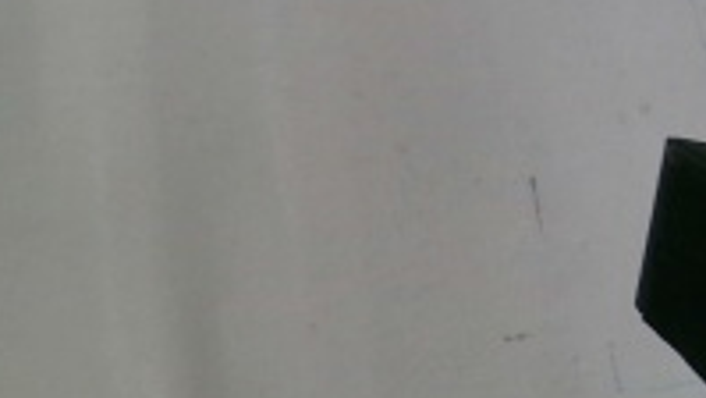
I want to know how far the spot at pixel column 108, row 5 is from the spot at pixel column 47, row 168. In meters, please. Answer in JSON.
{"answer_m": 0.051}
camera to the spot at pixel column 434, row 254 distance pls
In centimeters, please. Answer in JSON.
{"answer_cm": 23.1}
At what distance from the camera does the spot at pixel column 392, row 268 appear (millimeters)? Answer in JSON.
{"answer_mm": 228}
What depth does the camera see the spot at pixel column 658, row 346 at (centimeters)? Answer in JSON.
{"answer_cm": 24.5}
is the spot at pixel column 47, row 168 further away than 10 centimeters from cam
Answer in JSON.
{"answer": true}
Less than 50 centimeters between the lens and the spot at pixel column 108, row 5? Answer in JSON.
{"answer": true}
